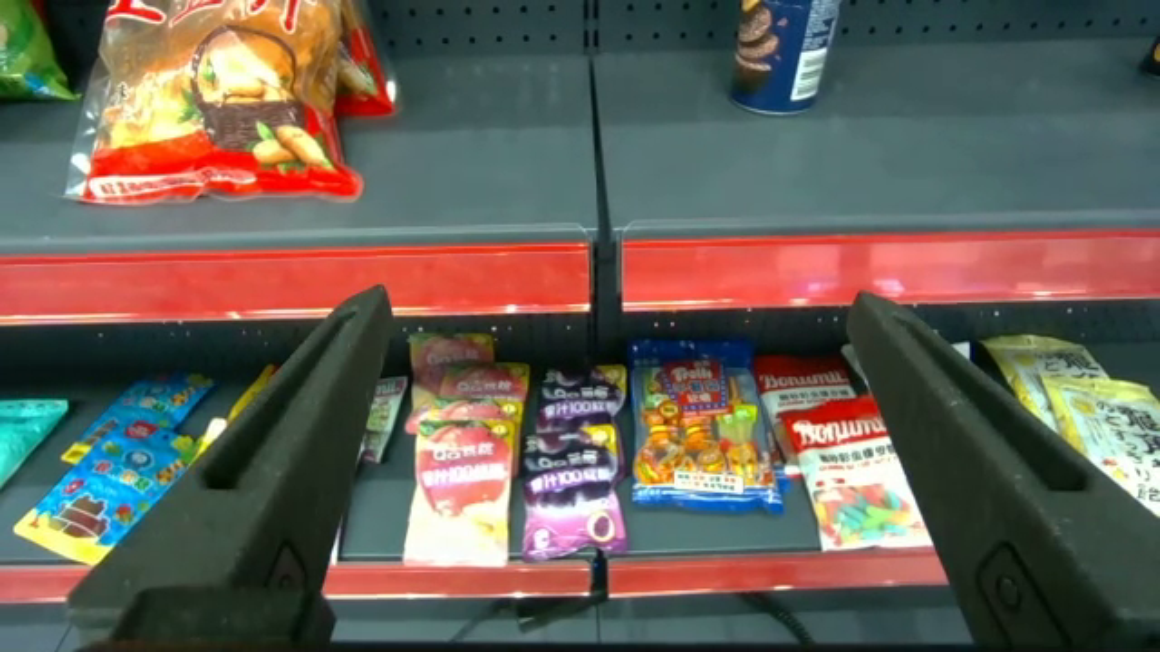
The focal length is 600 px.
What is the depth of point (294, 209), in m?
0.359
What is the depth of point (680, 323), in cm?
79.2
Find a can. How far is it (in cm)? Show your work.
Position in the image: (787, 26)
Opposite edges: (737, 49), (825, 60)
Size in the image = √((825 − 737)² + (60 − 49)²) = 89 px
Physical size ≈ 6.2 cm
Distance from the camera = focal length × physical size / size in the image = 600 × 6.2 / 89 = 41.8 cm
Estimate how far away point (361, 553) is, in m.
0.638
